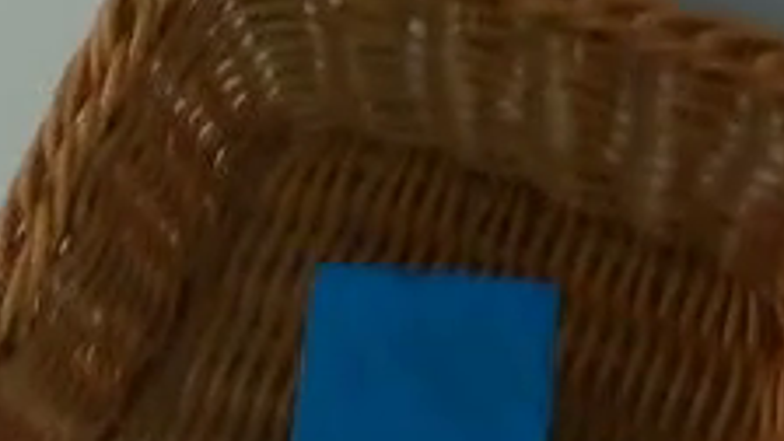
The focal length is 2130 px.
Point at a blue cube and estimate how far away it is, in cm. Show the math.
Pixel: (421, 404)
Edge pixels: (294, 411), (548, 432)
Span in the image = √((548 - 294)² + (432 - 411)²) = 255 px
Actual span ≈ 4.9 cm
Distance from the camera = focal length × actual span / span in the image = 2130 × 4.9 / 255 = 40.9 cm
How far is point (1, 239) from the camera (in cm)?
44.0
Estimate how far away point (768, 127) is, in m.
0.453
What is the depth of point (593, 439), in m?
0.470
